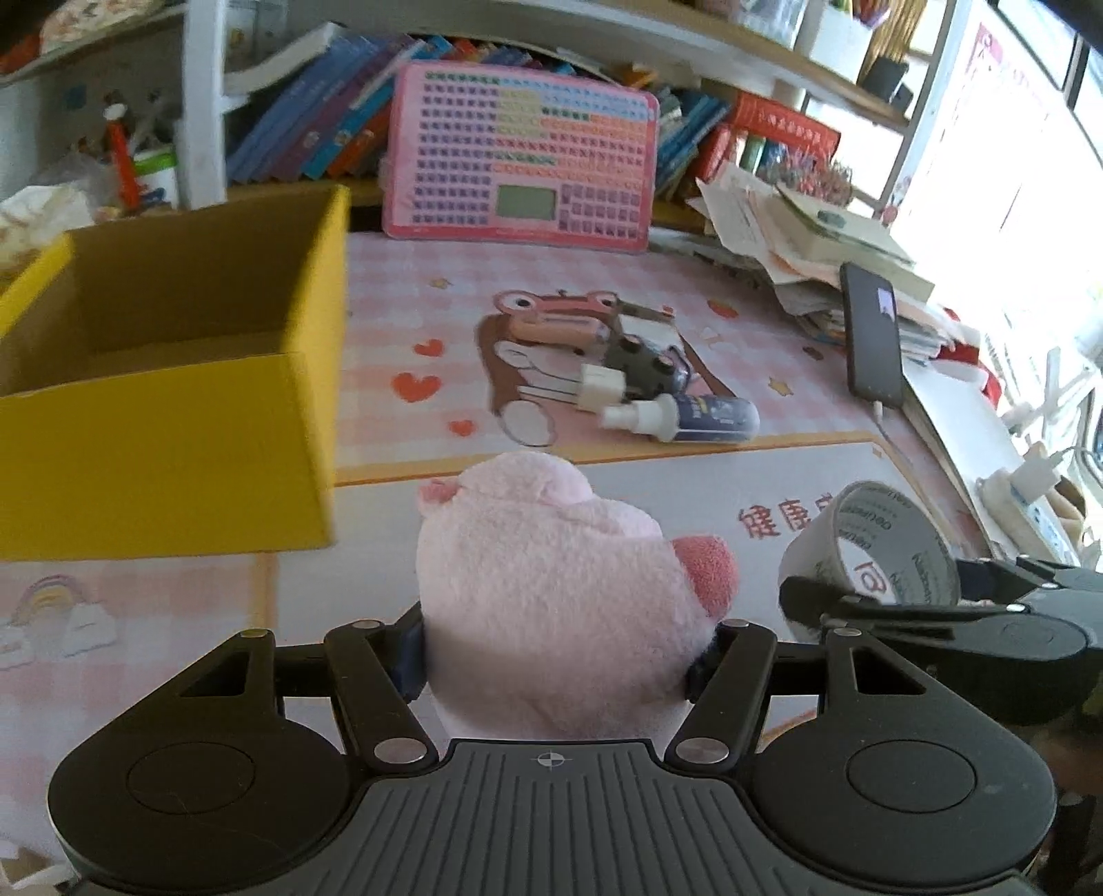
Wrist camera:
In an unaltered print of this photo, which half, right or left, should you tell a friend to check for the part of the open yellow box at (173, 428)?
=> Left.
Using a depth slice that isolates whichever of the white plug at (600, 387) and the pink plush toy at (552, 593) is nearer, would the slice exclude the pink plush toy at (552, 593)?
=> No.
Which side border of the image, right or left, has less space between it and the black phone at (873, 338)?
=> Right.
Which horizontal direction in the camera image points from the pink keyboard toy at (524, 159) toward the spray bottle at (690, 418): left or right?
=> Right.
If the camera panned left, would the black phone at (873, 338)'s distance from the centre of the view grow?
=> Yes.
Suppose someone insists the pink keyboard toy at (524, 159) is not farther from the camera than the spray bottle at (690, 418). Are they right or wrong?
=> Wrong.
